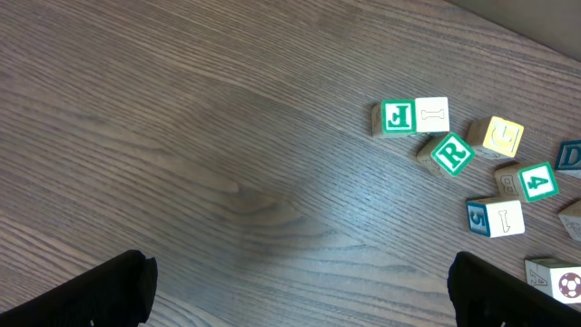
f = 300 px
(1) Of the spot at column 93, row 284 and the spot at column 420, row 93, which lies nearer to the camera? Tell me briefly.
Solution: The spot at column 93, row 284 sits closer.
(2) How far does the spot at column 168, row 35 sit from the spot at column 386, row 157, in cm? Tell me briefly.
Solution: Around 24.5 cm, point to point.
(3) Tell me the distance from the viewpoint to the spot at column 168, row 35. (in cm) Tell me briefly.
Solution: Looks like 29.0 cm.
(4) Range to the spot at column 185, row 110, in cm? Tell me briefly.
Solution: Looks like 28.6 cm.
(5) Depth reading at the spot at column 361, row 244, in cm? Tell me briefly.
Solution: Roughly 28.2 cm.
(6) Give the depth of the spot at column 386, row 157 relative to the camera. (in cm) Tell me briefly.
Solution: It's about 28.7 cm away.
